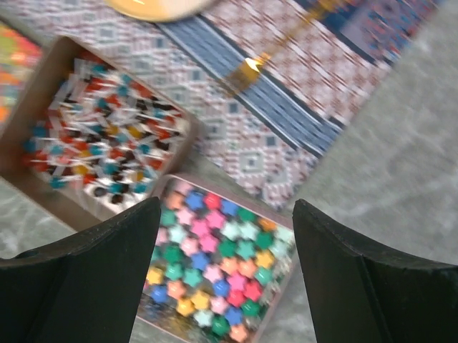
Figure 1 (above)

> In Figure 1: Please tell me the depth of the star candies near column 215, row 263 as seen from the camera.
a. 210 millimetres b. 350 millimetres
b. 350 millimetres
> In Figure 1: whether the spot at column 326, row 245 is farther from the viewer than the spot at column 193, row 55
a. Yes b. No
b. No
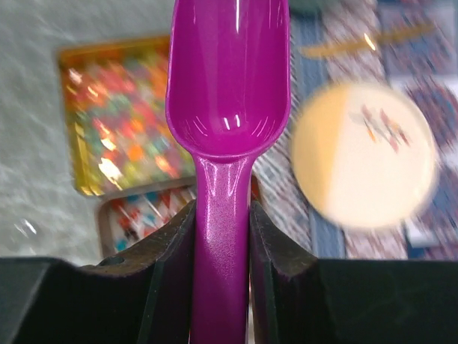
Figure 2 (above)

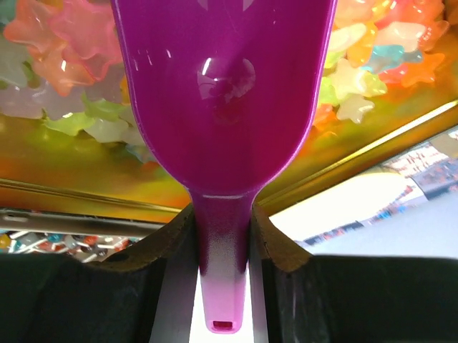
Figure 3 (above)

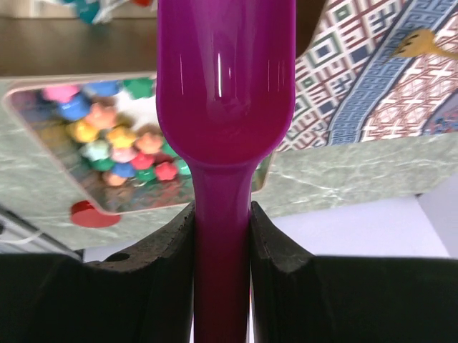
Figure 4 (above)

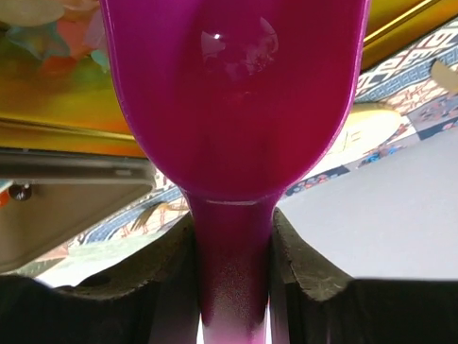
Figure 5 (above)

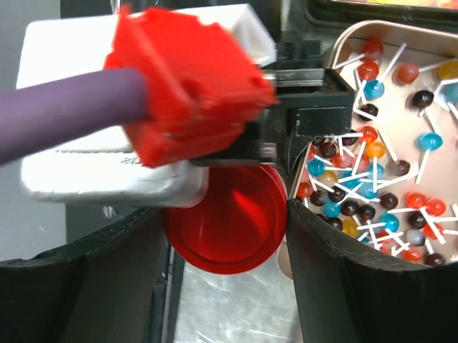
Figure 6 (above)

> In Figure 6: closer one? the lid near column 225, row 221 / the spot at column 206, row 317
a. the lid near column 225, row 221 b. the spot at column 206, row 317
a. the lid near column 225, row 221
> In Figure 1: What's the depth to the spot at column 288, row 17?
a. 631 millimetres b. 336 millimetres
b. 336 millimetres
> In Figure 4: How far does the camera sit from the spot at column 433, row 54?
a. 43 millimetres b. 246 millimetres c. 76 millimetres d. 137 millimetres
b. 246 millimetres
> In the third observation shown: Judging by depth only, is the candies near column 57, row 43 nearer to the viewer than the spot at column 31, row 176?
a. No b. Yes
b. Yes
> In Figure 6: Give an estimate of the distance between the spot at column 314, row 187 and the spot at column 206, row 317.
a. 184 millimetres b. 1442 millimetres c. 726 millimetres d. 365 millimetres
a. 184 millimetres
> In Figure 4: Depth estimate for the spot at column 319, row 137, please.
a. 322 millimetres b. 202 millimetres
a. 322 millimetres
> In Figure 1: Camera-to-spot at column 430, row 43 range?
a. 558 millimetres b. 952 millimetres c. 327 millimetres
c. 327 millimetres
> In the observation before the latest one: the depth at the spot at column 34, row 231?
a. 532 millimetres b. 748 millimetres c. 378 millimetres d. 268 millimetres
d. 268 millimetres
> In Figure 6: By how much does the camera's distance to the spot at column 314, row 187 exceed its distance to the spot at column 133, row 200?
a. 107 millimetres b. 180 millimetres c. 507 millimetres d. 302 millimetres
b. 180 millimetres
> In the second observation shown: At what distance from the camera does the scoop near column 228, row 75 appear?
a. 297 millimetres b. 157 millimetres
b. 157 millimetres
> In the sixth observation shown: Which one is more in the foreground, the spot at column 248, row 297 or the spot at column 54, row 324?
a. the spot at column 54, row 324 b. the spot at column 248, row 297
a. the spot at column 54, row 324
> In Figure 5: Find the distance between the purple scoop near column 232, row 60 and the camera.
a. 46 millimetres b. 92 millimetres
b. 92 millimetres
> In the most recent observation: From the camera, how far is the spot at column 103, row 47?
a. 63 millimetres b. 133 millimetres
a. 63 millimetres
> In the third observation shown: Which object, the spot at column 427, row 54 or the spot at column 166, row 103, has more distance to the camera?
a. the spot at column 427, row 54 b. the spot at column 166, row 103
a. the spot at column 427, row 54
